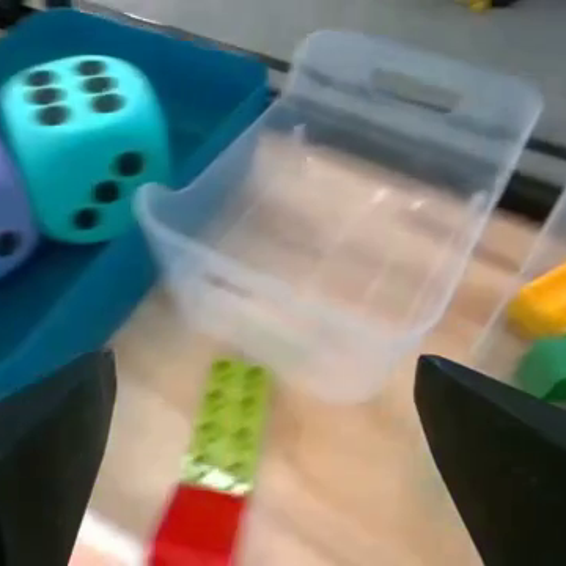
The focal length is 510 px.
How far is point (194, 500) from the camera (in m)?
0.23
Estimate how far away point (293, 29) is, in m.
2.21
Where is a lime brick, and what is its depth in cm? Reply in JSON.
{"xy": [227, 423], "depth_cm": 24.7}
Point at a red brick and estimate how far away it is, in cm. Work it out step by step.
Location: (191, 527)
Edges: (161, 522), (236, 539)
Size in the image = sqrt((236 - 161)^2 + (539 - 522)^2) = 77 px
True size: about 3.3 cm
Distance = focal length * true size / size in the image = 510 * 3.3 / 77 = 21.9 cm
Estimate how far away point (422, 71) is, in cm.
30.7
